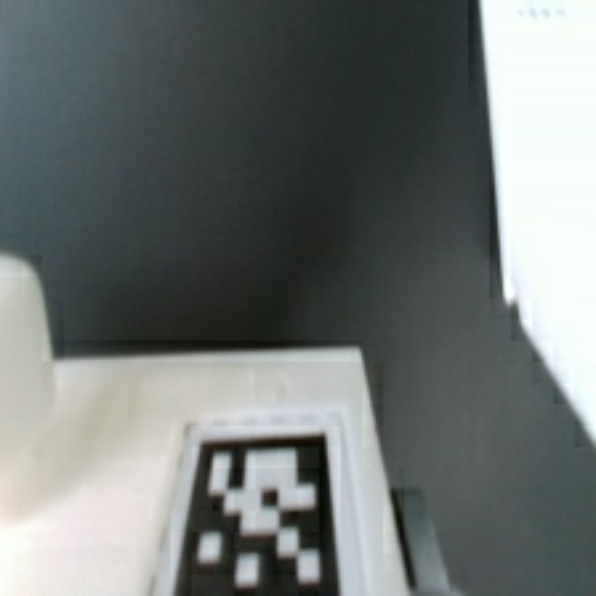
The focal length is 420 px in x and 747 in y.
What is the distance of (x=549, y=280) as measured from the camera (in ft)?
0.281

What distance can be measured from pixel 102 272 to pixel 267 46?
2.25 inches

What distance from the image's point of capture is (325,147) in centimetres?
10.7

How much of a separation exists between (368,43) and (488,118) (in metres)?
0.031

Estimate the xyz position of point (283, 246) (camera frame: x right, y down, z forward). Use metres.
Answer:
(-0.005, -0.007, 0.112)

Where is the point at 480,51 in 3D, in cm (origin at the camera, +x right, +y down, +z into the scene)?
(4.2, -3.2, 10.1)

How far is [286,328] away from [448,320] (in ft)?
0.145

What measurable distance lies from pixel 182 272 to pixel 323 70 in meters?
0.048

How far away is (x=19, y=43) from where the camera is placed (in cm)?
10.5

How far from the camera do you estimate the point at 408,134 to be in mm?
105

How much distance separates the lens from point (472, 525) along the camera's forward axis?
0.126m

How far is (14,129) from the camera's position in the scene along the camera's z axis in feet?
0.358

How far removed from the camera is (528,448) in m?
0.120

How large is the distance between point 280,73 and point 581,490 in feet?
0.354

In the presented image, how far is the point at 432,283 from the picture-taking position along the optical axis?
11.2cm

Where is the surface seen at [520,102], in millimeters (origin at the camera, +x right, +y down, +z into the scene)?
(46, -23, 89)

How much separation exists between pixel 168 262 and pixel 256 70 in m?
0.038

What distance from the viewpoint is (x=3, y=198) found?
0.371ft
